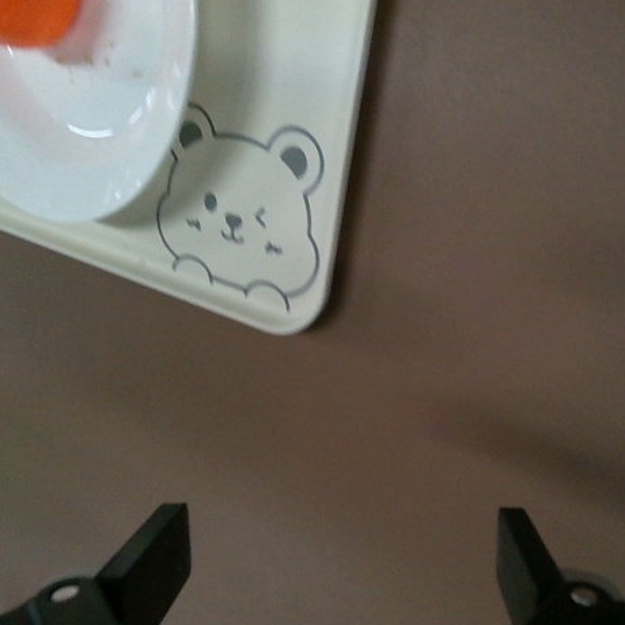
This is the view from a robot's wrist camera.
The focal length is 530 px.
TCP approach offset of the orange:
132 millimetres
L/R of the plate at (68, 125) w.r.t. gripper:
Left
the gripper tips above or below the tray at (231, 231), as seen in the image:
Below
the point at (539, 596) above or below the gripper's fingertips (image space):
Below
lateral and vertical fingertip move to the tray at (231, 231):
72 millimetres left; 98 millimetres up
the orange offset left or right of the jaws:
175 millimetres left
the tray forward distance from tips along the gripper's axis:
139 millimetres
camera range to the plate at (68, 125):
311 millimetres
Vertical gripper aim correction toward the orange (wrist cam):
Up
